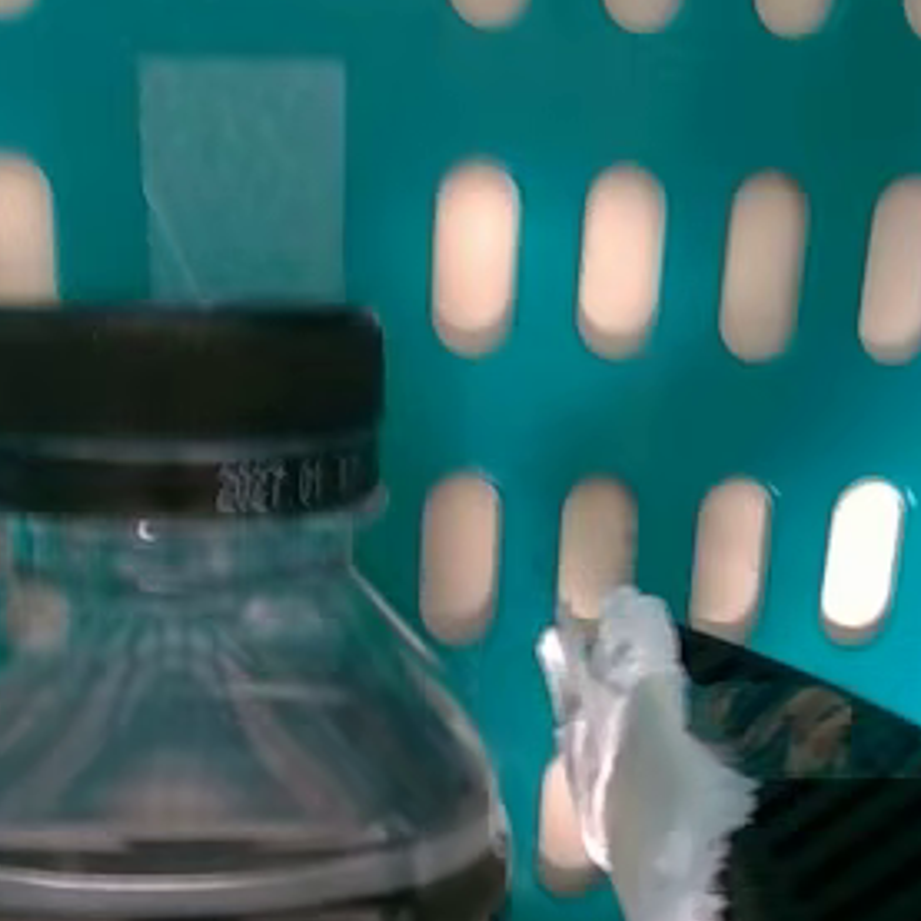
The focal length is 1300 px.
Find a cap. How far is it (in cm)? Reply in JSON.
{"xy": [101, 407], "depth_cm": 11.3}
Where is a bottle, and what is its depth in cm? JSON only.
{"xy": [167, 896], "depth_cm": 10.8}
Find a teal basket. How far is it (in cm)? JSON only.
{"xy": [796, 224], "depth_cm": 16.1}
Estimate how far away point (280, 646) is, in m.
0.120
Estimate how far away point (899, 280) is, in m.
0.164
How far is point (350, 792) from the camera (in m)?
0.115
